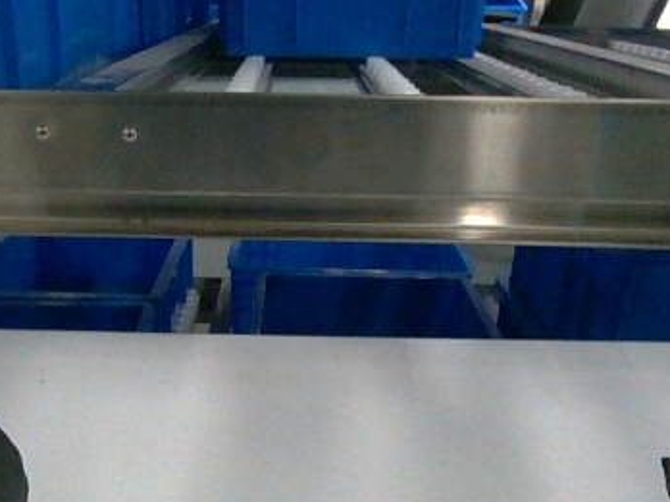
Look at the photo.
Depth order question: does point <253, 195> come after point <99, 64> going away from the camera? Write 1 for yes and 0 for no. 0
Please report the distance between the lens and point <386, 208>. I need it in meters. about 0.546m
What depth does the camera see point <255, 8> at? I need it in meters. about 0.977m
